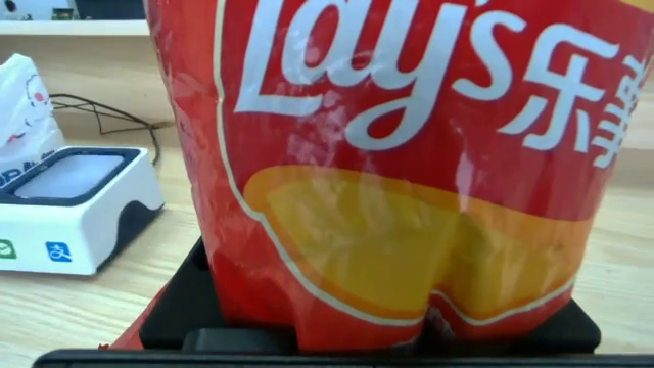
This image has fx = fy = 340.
[request] Estimate, in the real 3D scene, the distance from the scanner located at (71, 209) to the chip bag located at (398, 175).
(A) 41.4 centimetres (B) 27.2 centimetres (C) 63.0 centimetres (D) 17.9 centimetres
[reply] (B) 27.2 centimetres
[request] Looking at this photo, is the chip bag located at (398, 175) or the scanner located at (71, 209) farther from where the picture was taken?
(A) the scanner (B) the chip bag
[reply] (A) the scanner
[request] What's the distance to the spot at (26, 91) from the camera position?
(A) 80.9 centimetres (B) 37.7 centimetres
[reply] (B) 37.7 centimetres
[request] How far from the camera would you say the spot at (342, 163) is?
(A) 23.0 centimetres (B) 11.0 centimetres (C) 48.3 centimetres (D) 5.2 centimetres
[reply] (D) 5.2 centimetres
[request] Give an estimate of the distance between the spot at (322, 188) and the spot at (342, 163). Answer in cm.
[reply] 0.5 centimetres
[request] So how much further back is the spot at (120, 264) than the spot at (322, 188), then?
(A) 10.3 centimetres (B) 14.8 centimetres (C) 7.1 centimetres (D) 21.4 centimetres
[reply] (D) 21.4 centimetres
[request] How much distance separates the camera from the spot at (180, 193)?
(A) 37.0 centimetres (B) 18.0 centimetres (C) 8.8 centimetres
[reply] (A) 37.0 centimetres
